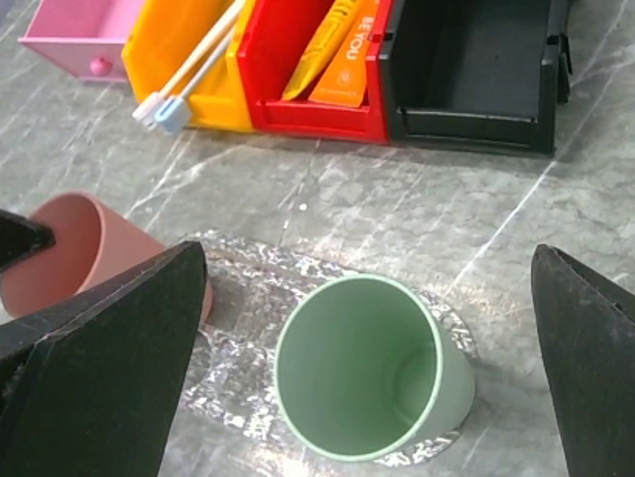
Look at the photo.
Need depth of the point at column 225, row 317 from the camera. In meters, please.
0.498 m.

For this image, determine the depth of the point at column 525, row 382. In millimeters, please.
383 mm.

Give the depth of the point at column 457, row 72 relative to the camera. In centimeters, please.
46.4 cm.

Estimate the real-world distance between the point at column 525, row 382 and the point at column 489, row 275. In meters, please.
0.073 m.

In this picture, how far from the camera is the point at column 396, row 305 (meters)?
0.334 m.

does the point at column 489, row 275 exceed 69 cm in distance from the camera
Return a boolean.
False

